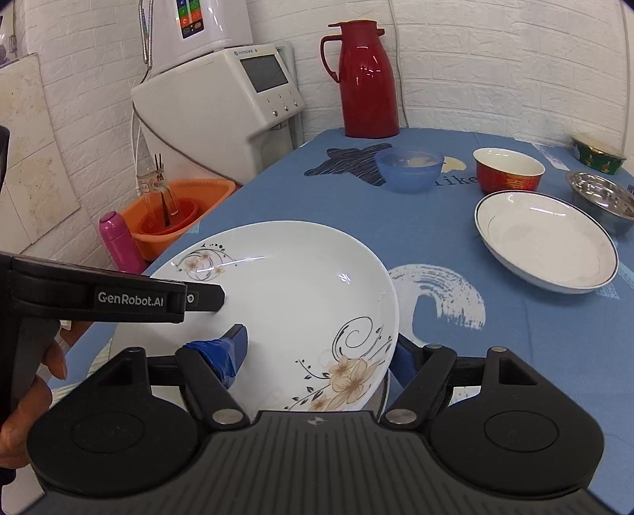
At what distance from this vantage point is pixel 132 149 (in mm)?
810

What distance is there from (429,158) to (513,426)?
43.4cm

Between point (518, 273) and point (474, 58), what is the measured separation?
63.2 centimetres

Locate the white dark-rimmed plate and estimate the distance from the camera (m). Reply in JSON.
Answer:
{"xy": [546, 241], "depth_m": 0.260}

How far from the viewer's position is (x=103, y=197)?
0.748 m

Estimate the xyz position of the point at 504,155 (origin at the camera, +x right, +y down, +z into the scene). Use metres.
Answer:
(0.283, -0.156, 0.362)

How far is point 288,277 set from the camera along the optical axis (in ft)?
0.611

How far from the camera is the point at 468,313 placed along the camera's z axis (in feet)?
0.718

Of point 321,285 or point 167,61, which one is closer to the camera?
point 321,285

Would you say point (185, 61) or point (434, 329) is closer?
point (434, 329)

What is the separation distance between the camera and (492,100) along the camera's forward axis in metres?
0.571

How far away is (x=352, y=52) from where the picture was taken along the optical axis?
55.9cm

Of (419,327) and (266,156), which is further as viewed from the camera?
(266,156)

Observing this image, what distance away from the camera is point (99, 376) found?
6.3cm

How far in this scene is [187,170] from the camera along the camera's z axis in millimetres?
782

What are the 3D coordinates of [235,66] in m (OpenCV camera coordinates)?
(-0.183, -0.433, 0.546)

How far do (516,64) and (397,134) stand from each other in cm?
38.4

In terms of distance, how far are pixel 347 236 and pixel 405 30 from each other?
0.706m
